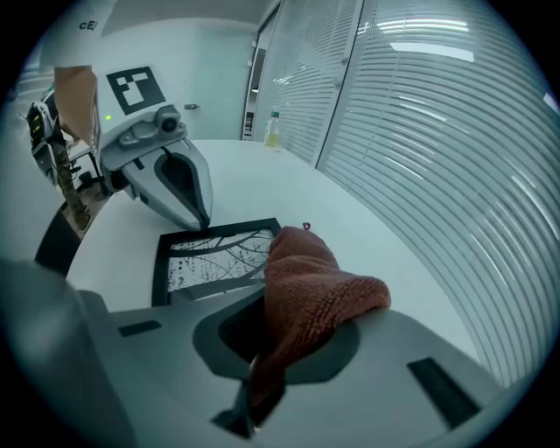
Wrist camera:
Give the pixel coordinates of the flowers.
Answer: I don't see the flowers anywhere in the frame.
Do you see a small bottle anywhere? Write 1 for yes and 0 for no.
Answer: 1
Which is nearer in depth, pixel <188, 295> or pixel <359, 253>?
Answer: Pixel <188, 295>
